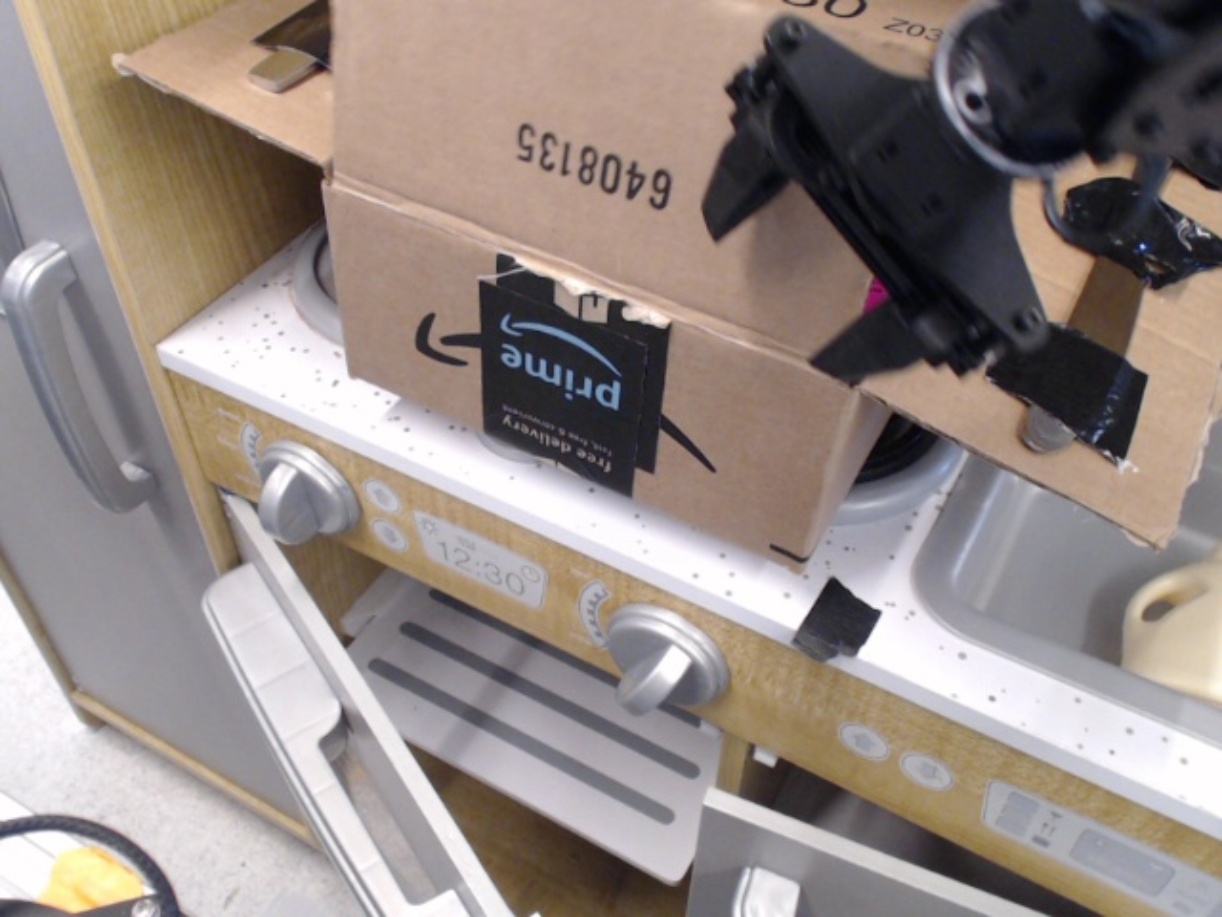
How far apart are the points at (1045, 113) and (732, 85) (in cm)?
9.9
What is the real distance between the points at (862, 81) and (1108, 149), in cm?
7.6
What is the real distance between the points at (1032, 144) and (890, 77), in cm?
6.2
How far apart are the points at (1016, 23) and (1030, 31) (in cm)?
0.4
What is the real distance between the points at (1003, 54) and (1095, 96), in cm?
2.1
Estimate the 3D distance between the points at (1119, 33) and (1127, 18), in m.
0.004
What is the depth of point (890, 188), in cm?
27.7
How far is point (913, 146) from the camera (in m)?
0.26
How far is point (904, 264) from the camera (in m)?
0.30
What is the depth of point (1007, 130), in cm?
23.6
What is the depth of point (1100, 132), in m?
0.22
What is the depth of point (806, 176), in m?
0.31
